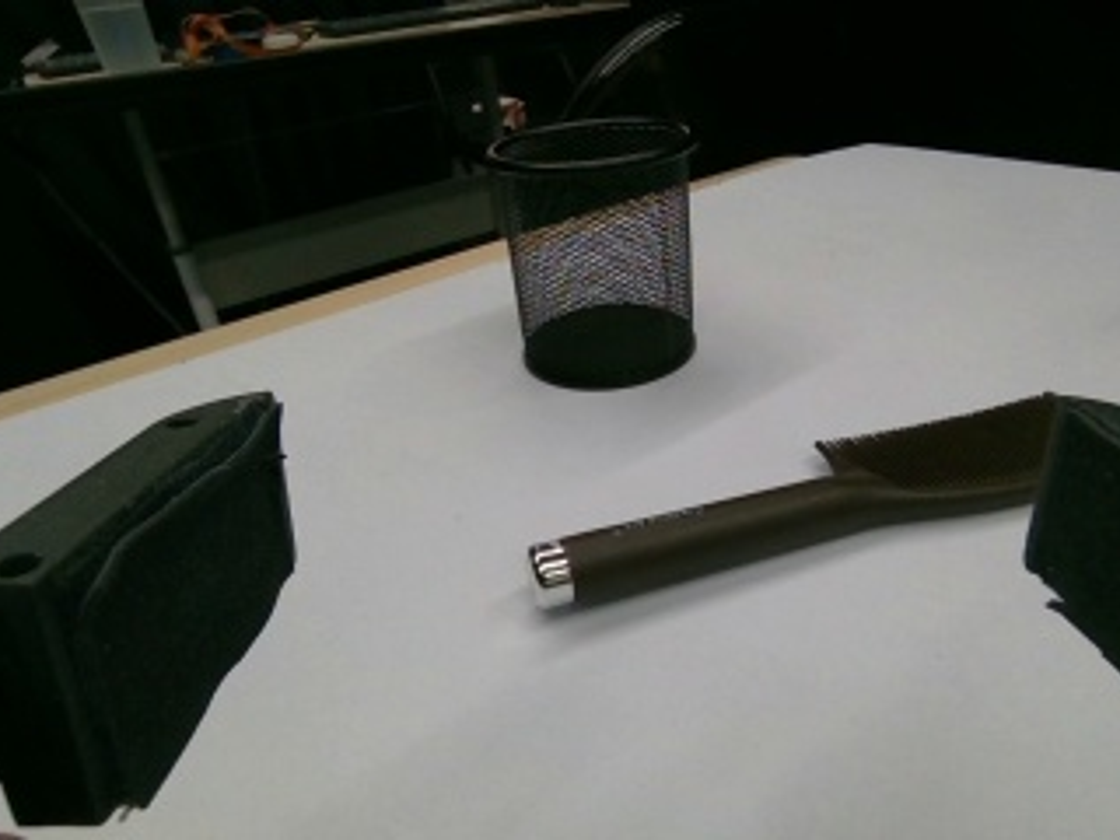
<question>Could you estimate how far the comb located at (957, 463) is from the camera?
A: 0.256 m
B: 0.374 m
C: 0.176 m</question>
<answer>A</answer>
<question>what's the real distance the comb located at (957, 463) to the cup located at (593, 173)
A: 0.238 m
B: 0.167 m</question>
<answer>B</answer>
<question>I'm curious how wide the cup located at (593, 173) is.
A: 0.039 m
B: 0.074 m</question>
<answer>B</answer>
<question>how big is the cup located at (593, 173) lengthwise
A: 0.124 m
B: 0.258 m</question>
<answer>A</answer>
